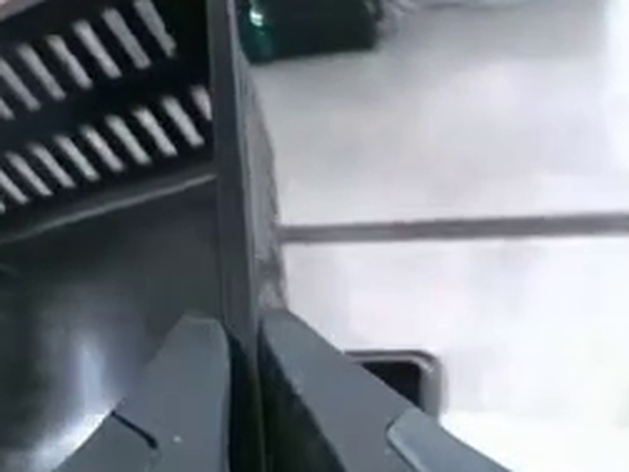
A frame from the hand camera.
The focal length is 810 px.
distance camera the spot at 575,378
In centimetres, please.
approximately 159.6 centimetres

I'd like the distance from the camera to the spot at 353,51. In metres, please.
approximately 2.939 metres

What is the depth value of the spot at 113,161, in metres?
approximately 0.196 metres

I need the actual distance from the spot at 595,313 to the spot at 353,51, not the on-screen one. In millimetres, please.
approximately 1520 millimetres

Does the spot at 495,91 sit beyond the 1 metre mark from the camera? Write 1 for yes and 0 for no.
1

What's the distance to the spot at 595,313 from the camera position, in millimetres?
approximately 1716 millimetres

